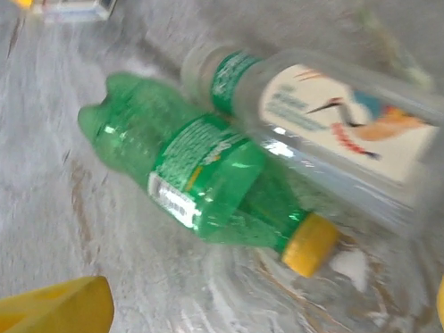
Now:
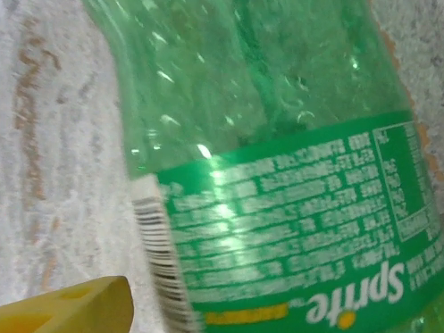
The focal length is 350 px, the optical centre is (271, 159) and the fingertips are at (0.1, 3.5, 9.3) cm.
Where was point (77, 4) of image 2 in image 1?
[94, 151]
